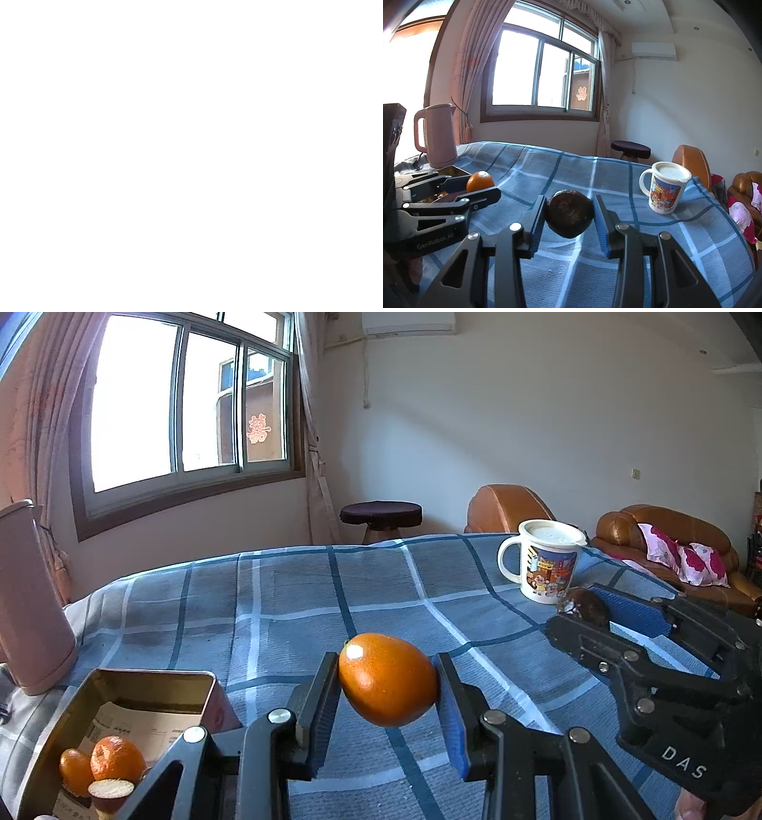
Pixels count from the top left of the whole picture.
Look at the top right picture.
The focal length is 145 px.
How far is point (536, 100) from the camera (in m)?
1.498
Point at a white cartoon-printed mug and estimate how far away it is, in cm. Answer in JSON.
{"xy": [665, 189], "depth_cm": 24.0}
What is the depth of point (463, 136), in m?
0.916
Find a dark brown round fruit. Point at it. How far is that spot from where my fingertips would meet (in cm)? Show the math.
Where the fingertips would meet: at (569, 201), depth ≈ 12.9 cm
Dark brown round fruit: at (570, 217), depth ≈ 10.3 cm
Ahead = object depth - fingertip depth = 10.3 - 12.9 = -2.6 cm
Right of the fingertips ≈ 0.0 cm
Down from the fingertips ≈ 0.5 cm
Distance = √(ahead² + right² + down²) = √((-2.6)² + 0.0² + 0.5²) = 2.6 cm
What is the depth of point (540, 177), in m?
0.379
